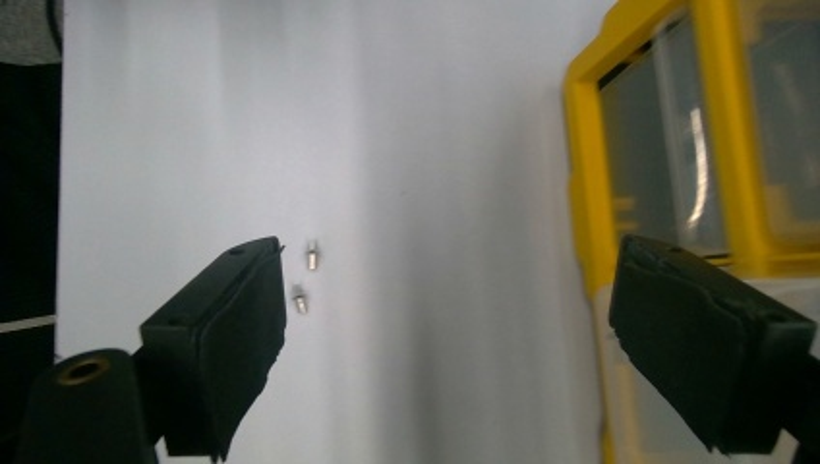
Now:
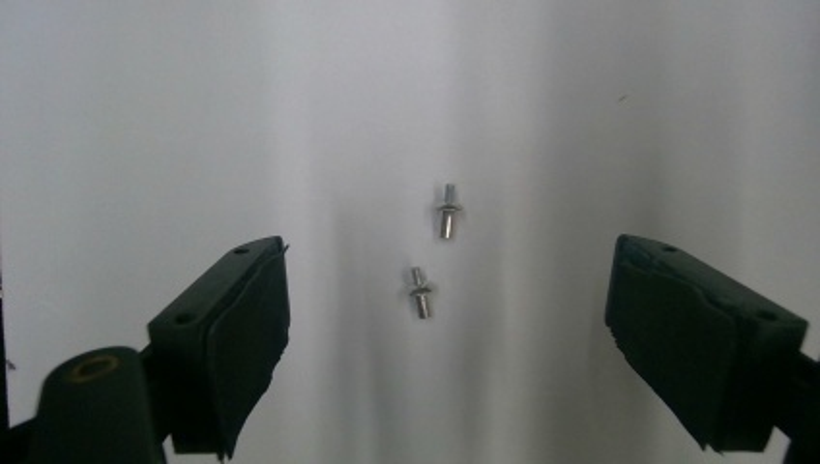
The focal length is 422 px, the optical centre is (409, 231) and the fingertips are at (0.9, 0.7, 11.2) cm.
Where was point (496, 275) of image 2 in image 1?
[342, 288]
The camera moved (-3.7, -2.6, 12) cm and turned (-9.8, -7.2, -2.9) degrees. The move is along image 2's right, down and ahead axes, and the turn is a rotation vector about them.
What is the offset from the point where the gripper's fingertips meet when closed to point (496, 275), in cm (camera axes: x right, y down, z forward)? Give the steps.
Same point in image 1: (342, 288)
Lens distortion: small
Corrected for the turn = (342, 288) rotated by (9.8, 7.2, 2.9) degrees = (395, 213)
Disparity in x = 395 - 496 = -101 px
Pixels from centre = 395 - 409 = -14 px
Depth = (focal length * move right - pixels from centre * move ahead) / disparity = (422 * (-3.7) - (-14) * 12) / (-101) = (-1561.4 - (-168)) / (-101) = -1393.4 / (-101) = 13.8 cm
Right of the camera = (x - centre x) * depth / focal length = (496 - 409) * 13.8 / 422 = 2.8 cm
Down from the camera = (y - centre y) * depth / focal length = (275 - 231) * 13.8 / 422 = 1.4 cm
From the fingertips = (right, down, depth) - fingertips = (2.8, 1.4, 13.8) - (0.9, 0.7, 11.2) = (1.9, 0.7, 2.6) cm
Would closing now pinch that exact spot? no
